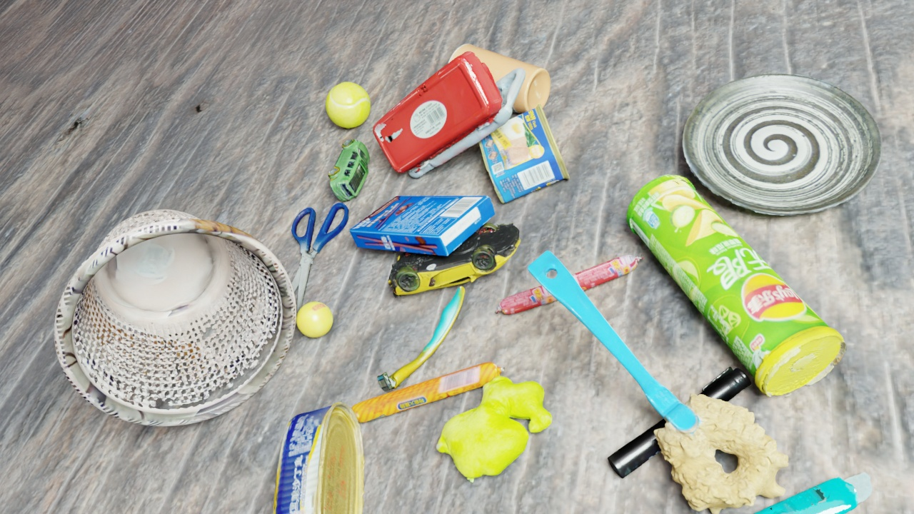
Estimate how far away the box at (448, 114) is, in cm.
78.8
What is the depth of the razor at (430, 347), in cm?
66.8
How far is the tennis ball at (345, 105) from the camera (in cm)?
95.5
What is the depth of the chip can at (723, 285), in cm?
57.0
